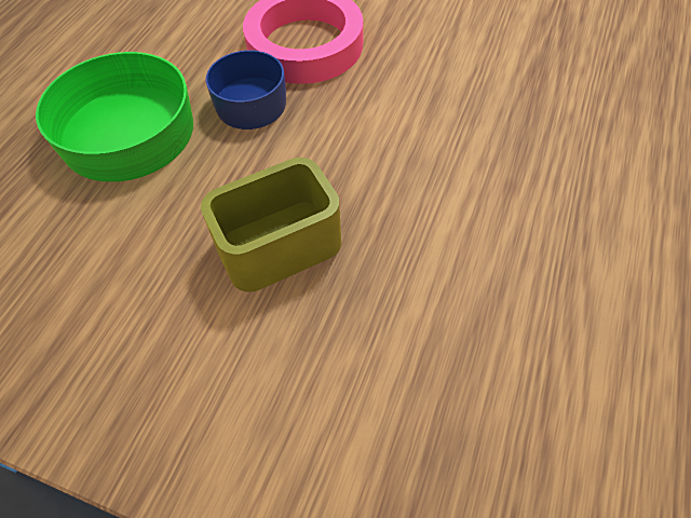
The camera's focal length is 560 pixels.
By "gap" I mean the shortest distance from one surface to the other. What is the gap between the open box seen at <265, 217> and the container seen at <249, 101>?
8.4 cm.
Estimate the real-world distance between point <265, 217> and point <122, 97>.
19.0 cm.
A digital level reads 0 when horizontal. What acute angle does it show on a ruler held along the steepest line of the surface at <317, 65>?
89 deg.
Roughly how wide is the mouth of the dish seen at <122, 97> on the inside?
11.1 cm.
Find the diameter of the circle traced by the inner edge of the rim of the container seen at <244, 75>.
6.0 cm.
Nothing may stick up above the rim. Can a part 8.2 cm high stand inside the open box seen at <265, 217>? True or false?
False.
